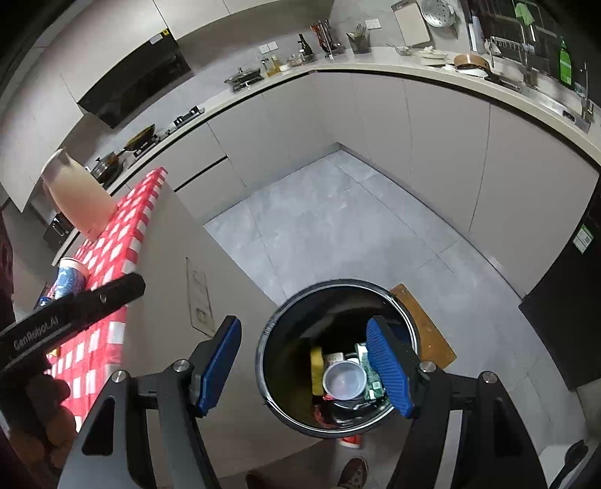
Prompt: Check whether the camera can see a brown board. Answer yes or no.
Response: yes

